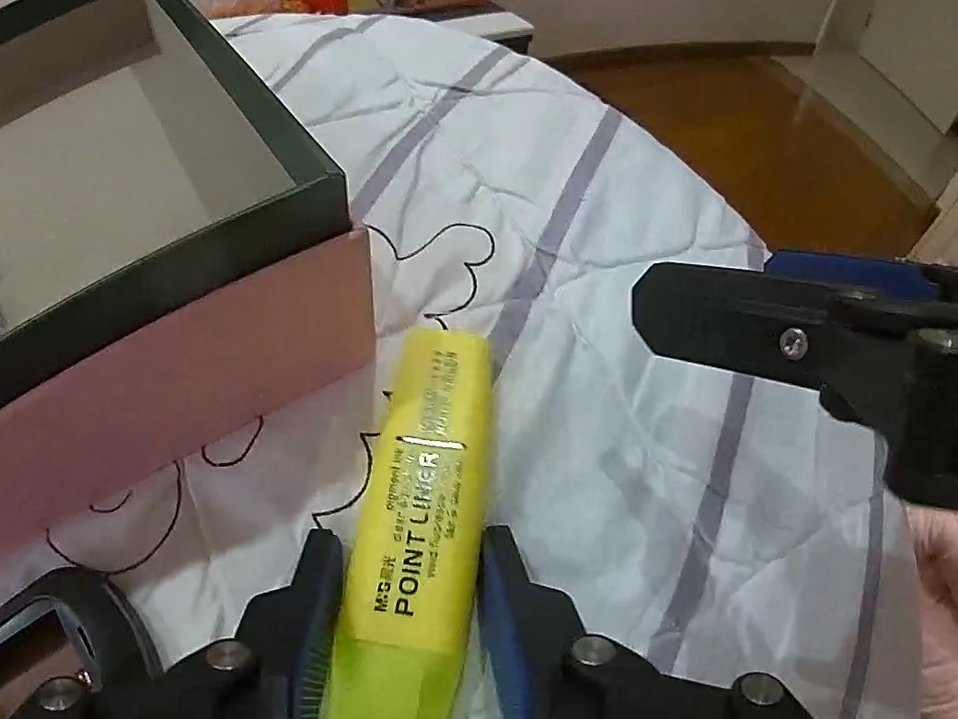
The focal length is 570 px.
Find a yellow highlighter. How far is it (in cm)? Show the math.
Position in the image: (414, 561)
Endpoints: (354, 549), (476, 571)
Size in the image = √((476 - 354)² + (571 - 549)²) = 124 px
Actual size ≈ 2.4 cm
Depth = focal length × actual size / size in the image = 570 × 2.4 / 124 = 11.0 cm
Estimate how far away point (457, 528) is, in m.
0.110
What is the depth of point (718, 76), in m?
1.612
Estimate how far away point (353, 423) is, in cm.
13.6
